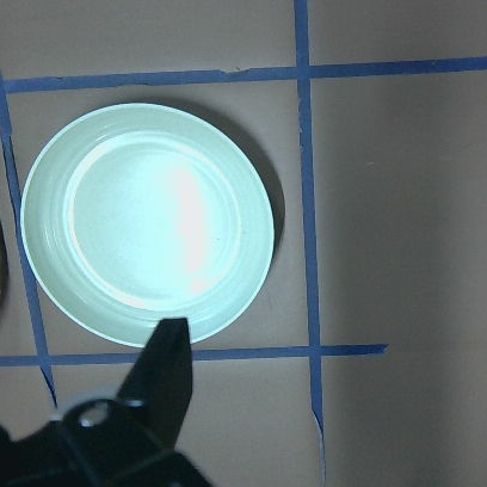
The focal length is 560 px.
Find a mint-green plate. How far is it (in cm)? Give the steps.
Location: (146, 211)
Edge pixels: (21, 234), (271, 212)
Apparent span = √((271 - 21)² + (234 - 212)²) = 251 px
Real span ≈ 19.7 cm
Distance from the camera = focal length × real span / apparent span = 560 × 19.7 / 251 = 44.0 cm
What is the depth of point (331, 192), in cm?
45.2
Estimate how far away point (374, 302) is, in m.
0.475
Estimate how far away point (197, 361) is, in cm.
49.0
